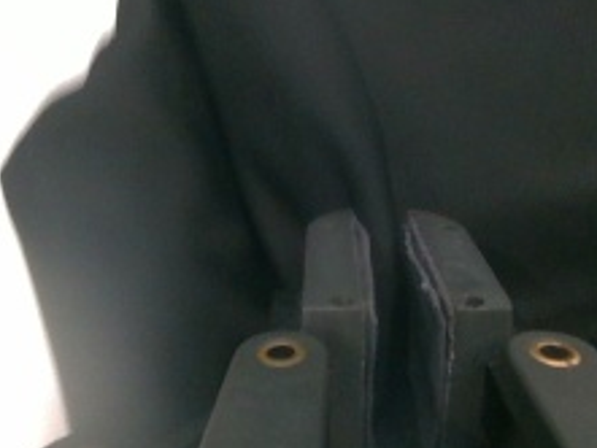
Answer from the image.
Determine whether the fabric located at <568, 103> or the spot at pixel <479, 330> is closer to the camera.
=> The spot at pixel <479, 330>.
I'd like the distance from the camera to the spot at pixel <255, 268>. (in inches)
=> About 5.5 in.
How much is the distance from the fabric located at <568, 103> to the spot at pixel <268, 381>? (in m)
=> About 0.115 m.
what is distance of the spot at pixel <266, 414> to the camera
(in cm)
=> About 6.2 cm.
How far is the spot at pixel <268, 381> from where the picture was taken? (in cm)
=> About 6.7 cm.
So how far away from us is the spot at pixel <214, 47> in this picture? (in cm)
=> About 14.2 cm.
